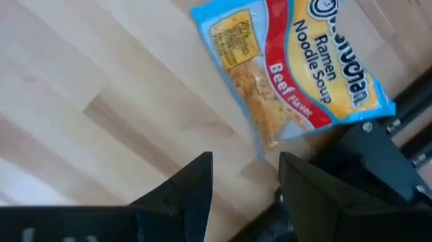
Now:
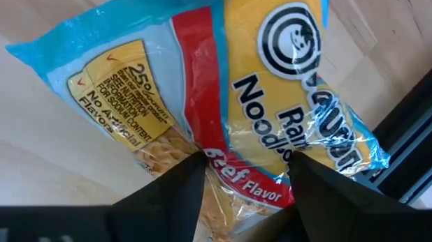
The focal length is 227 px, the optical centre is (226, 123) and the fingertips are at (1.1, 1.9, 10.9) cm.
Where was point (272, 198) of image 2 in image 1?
[306, 112]
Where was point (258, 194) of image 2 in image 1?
[297, 105]
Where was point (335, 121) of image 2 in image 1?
[351, 55]
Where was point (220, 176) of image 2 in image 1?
[276, 88]
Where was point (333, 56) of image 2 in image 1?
[361, 37]
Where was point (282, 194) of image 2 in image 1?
[313, 111]
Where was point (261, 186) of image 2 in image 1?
[299, 100]
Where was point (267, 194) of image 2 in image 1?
[303, 107]
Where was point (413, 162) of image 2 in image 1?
[420, 125]
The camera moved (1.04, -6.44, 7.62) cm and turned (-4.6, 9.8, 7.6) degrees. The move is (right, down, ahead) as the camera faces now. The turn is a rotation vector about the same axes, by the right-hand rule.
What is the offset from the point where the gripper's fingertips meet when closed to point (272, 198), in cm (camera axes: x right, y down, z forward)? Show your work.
In image 1: (306, 112)
Lens distortion: small
Without the rotation = (306, 112) rotated by (4.6, -9.8, -7.6) degrees = (262, 87)
Shift in y = 87 − 198 = -111 px
Pixels from centre = 87 − 123 = -36 px
Depth = (focal length × move down − pixels from centre × move ahead) ÷ shift = (227 × (-6.44) − (-36) × 7.62) ÷ (-111) = (-1461.88 − (-274.32)) ÷ (-111) = -1187.56 ÷ (-111) = 10.7 cm
Right of the camera = (x − centre x) × depth ÷ focal length = (272 − 226) × 10.7 ÷ 227 = 2.2 cm
Down from the camera = (y − centre y) × depth ÷ focal length = (198 − 123) × 10.7 ÷ 227 = 3.5 cm
Offset = (right, down, depth) − fingertips = (2.2, 3.5, 10.7) − (1.1, 1.9, 10.9) = (1.1, 1.6, -0.2) cm
Between the fingers? maybe
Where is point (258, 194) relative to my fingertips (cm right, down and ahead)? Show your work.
In image 1: (297, 105)
Lens distortion: small
Without the rotation = (297, 105) rotated by (4.6, -9.8, -7.6) degrees = (253, 81)
Shift in y = 81 − 194 = -113 px
Pixels from centre = 81 − 123 = -42 px
Depth = (focal length × move down − pixels from centre × move ahead) ÷ shift = (227 × (-6.44) − (-42) × 7.62) ÷ (-113) = (-1461.88 − (-320.04)) ÷ (-113) = -1141.84 ÷ (-113) = 10.1 cm
Right of the camera = (x − centre x) × depth ÷ focal length = (258 − 226) × 10.1 ÷ 227 = 1.4 cm
Down from the camera = (y − centre y) × depth ÷ focal length = (194 − 123) × 10.1 ÷ 227 = 3.2 cm
Offset = (right, down, depth) − fingertips = (1.4, 3.2, 10.1) − (1.1, 1.9, 10.9) = (0.3, 1.3, -0.8) cm
Between the fingers? yes
